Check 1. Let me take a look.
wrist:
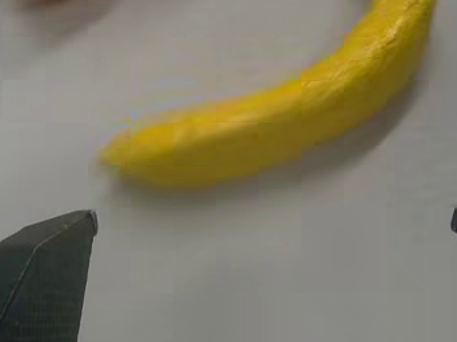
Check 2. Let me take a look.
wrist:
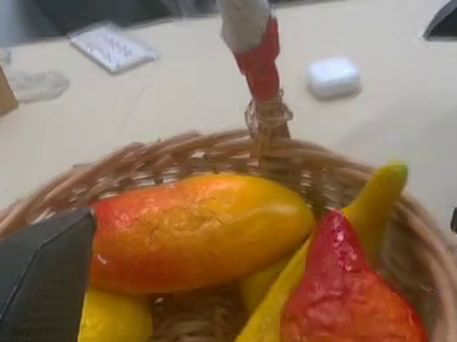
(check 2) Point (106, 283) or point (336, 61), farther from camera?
point (336, 61)

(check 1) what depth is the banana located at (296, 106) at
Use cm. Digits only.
17.4

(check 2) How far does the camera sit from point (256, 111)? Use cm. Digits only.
24.3

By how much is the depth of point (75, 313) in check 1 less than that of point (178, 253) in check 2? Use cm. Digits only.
14.3

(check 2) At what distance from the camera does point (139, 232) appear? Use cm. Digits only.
23.2

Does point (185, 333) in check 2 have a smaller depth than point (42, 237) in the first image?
No.

